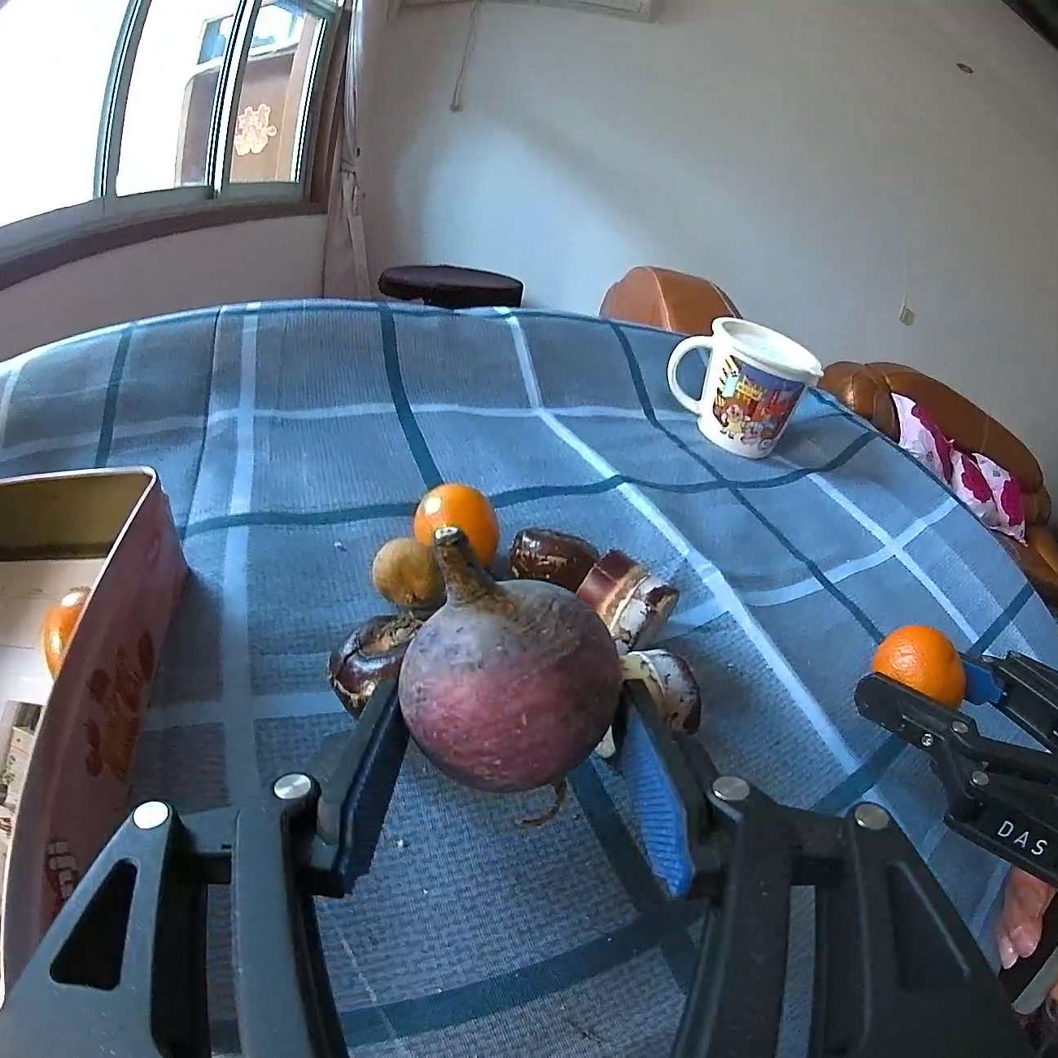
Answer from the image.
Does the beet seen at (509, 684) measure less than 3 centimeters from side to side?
No
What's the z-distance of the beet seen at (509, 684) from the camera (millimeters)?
90 millimeters
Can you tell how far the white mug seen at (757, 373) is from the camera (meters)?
0.329 meters
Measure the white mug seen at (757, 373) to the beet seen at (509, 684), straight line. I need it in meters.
0.348 meters
